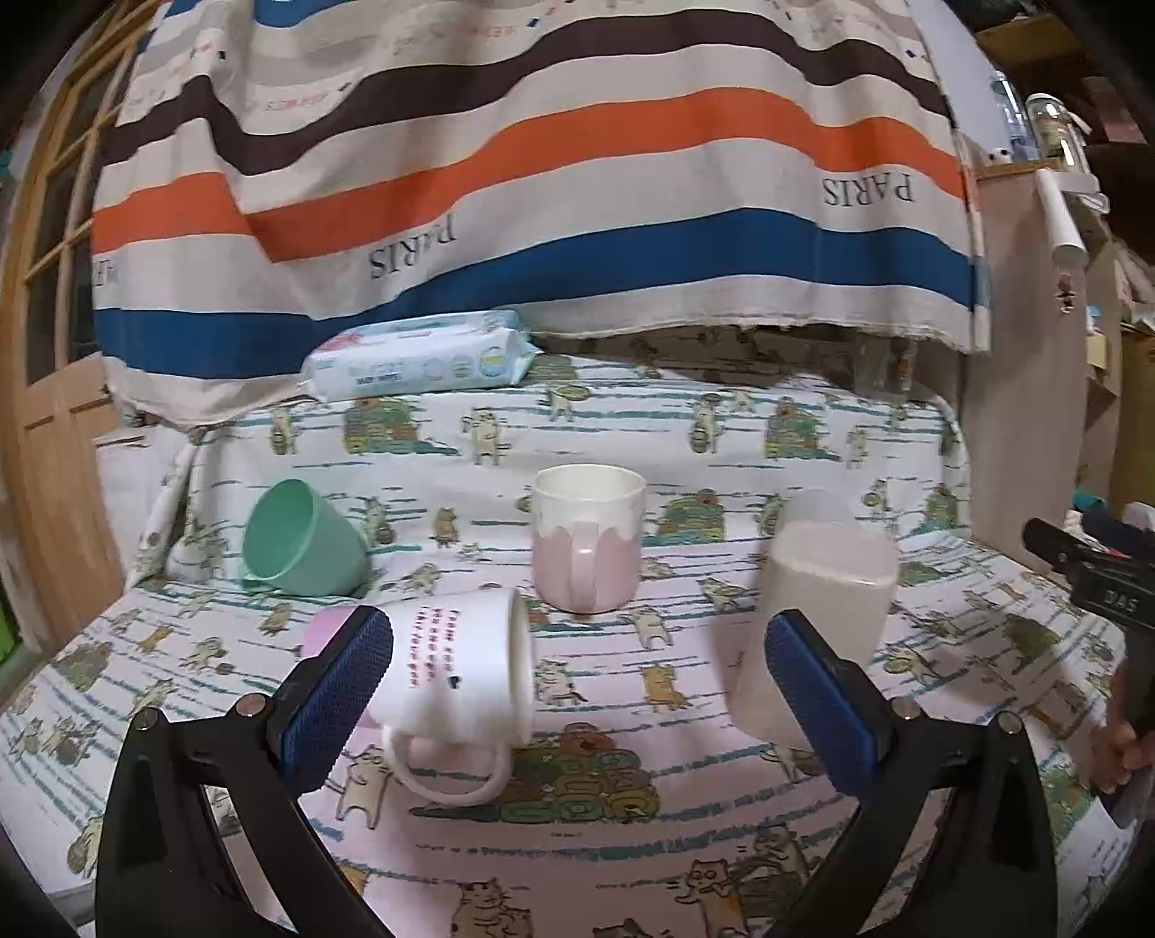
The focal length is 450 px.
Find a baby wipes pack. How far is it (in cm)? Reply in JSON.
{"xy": [455, 350], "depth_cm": 35.3}
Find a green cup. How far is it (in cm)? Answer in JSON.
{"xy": [274, 555], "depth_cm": 31.6}
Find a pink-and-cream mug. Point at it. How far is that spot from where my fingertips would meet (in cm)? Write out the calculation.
Where the fingertips would meet: at (575, 598), depth ≈ 13.1 cm
Pink-and-cream mug: at (587, 509), depth ≈ 28.4 cm
Forward = object depth − fingertip depth = 28.4 − 13.1 = 15.3 cm
Right of the fingertips ≈ 0.8 cm
Down from the fingertips ≈ -1.7 cm
Straight-line distance = √(forward² + right² + down²) = √(15.3² + 0.8² + (-1.7)²) = 15.4 cm
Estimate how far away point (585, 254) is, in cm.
39.2
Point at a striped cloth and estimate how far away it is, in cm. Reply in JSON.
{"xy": [315, 167], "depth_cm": 29.5}
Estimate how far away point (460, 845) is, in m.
0.135
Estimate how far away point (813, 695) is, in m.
0.076
